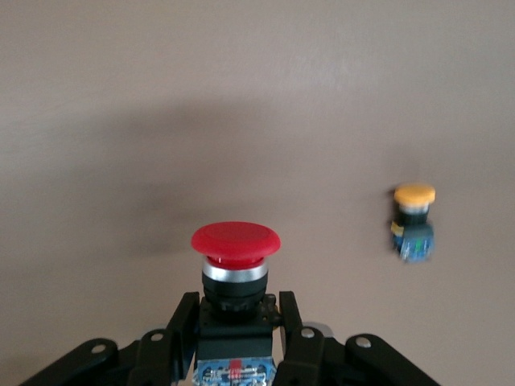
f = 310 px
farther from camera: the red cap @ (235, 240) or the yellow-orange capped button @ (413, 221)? yellow-orange capped button
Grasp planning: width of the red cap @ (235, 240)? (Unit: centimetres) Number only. 3.9
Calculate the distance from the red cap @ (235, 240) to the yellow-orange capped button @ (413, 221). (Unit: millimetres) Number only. 254
